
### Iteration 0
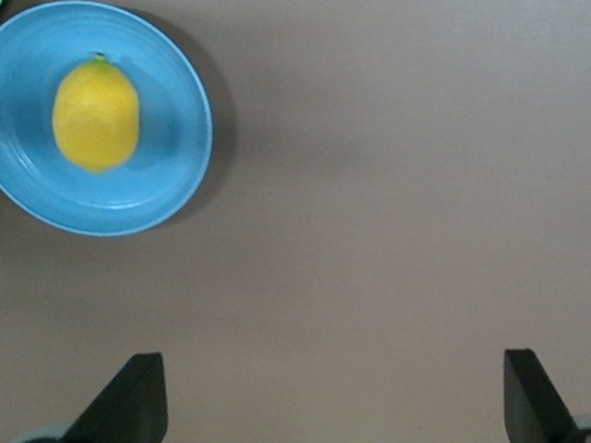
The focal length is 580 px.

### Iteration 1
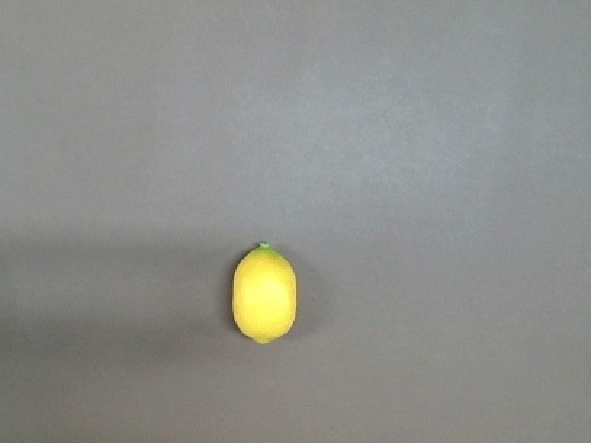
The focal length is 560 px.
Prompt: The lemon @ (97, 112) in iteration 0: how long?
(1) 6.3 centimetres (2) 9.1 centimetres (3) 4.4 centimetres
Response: (2)

